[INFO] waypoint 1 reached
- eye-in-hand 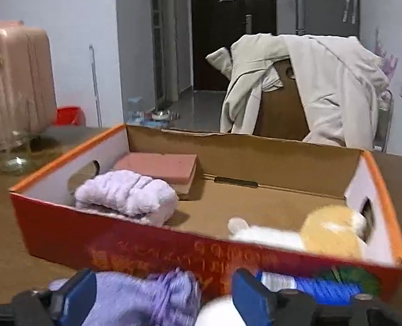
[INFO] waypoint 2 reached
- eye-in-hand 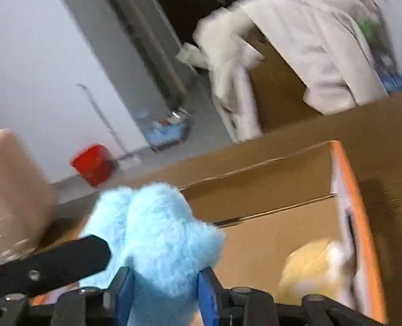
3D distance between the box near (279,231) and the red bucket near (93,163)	276 cm
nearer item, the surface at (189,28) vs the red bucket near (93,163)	the red bucket near (93,163)
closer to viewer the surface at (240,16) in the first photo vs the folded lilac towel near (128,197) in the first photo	the folded lilac towel near (128,197) in the first photo
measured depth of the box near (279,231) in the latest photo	36 cm
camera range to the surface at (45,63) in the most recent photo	265 cm
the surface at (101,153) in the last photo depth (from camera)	296 cm
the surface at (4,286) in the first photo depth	26 cm
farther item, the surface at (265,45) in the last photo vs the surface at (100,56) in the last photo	the surface at (100,56) in the last photo
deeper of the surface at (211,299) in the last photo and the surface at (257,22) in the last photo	the surface at (257,22) in the last photo
